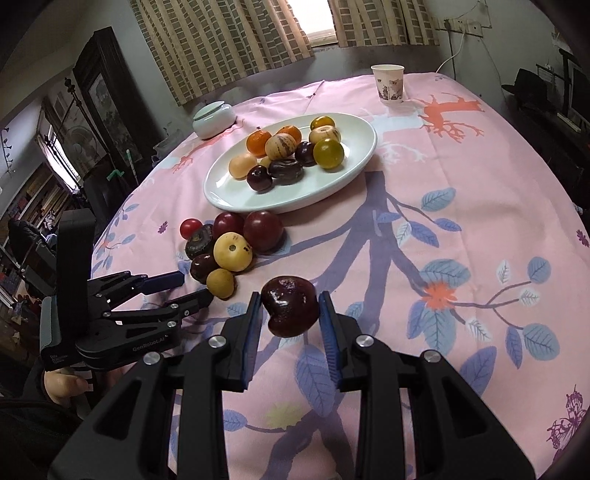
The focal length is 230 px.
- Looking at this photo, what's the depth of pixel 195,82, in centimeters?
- ~101.9 centimetres.
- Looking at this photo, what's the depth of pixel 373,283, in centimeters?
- ~17.1 centimetres.
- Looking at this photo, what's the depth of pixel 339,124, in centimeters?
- ~33.3 centimetres.
